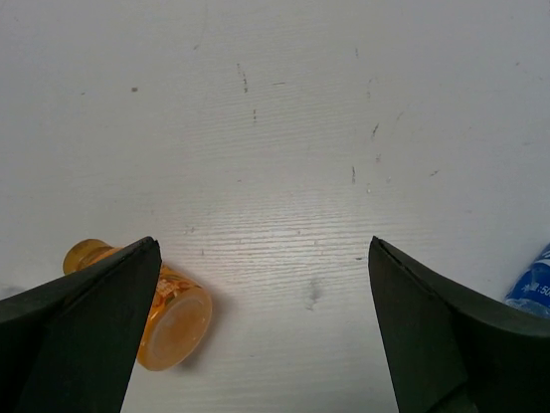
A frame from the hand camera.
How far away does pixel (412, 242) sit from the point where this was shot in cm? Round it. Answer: 30 cm
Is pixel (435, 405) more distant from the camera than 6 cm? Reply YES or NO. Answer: YES
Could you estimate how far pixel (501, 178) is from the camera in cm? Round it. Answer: 30 cm
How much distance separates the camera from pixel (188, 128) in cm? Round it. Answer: 36 cm
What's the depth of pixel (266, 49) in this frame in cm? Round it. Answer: 37 cm
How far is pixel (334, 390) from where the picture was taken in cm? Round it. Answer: 28 cm
